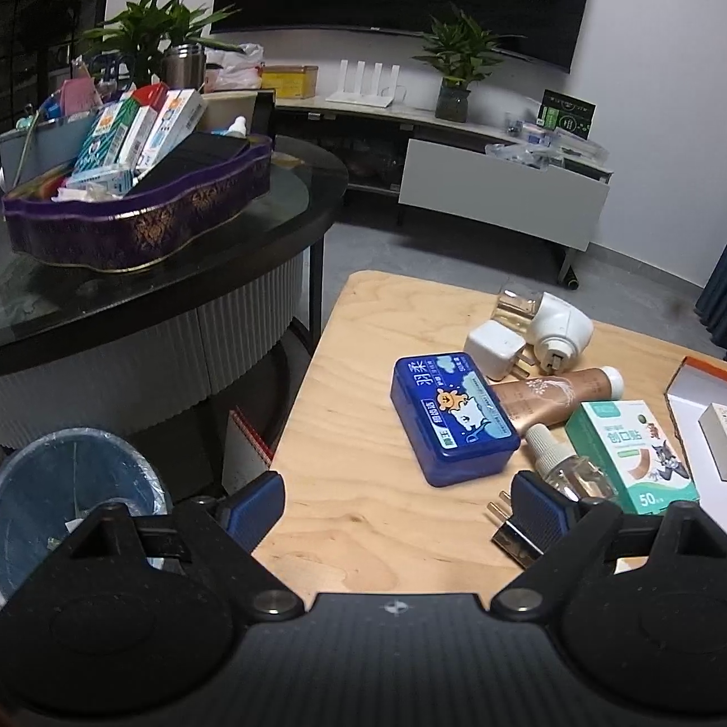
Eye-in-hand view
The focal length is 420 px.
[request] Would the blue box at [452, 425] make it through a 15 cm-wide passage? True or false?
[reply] true
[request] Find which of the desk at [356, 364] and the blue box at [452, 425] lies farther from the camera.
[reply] The desk is the more distant one.
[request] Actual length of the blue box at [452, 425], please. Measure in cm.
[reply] It's about 9.2 cm long.
